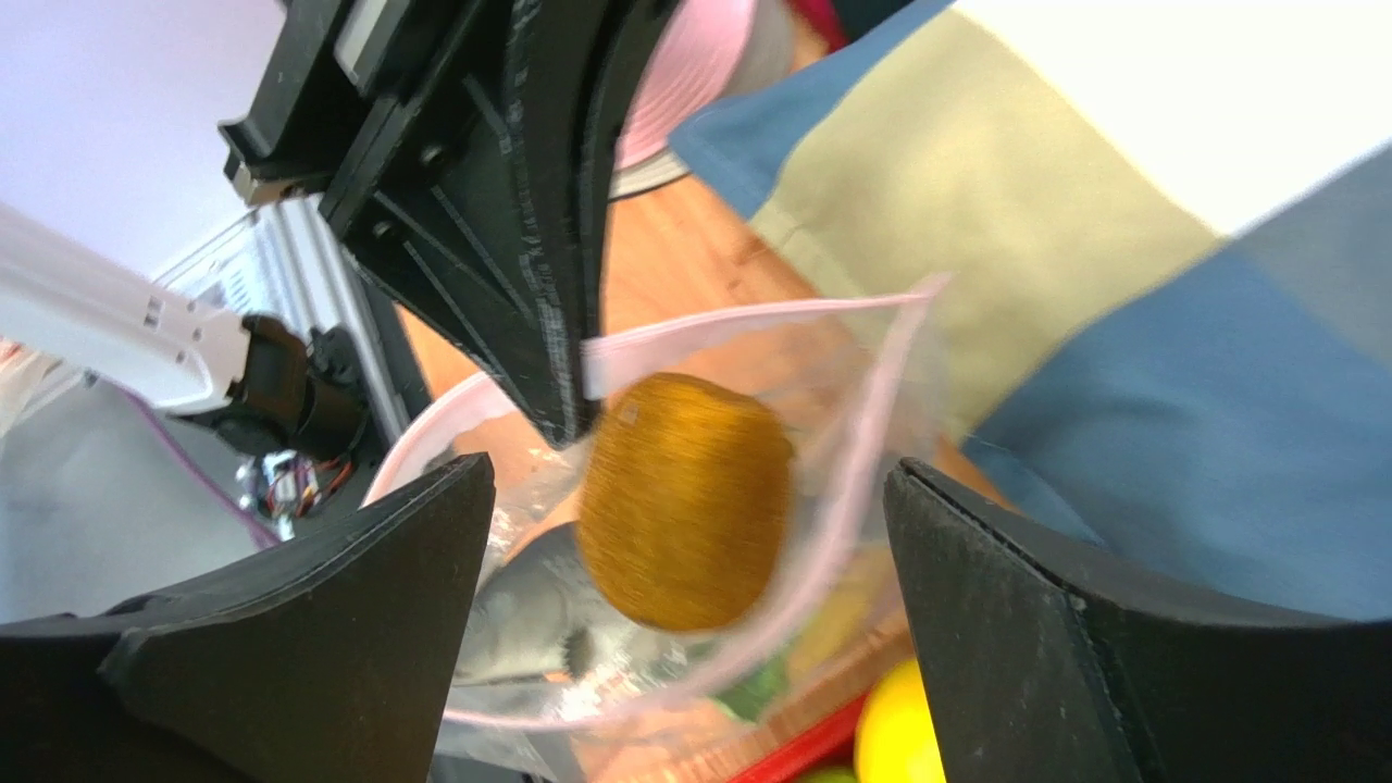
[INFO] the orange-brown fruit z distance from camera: 17.3 centimetres.
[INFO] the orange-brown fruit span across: 5.5 centimetres.
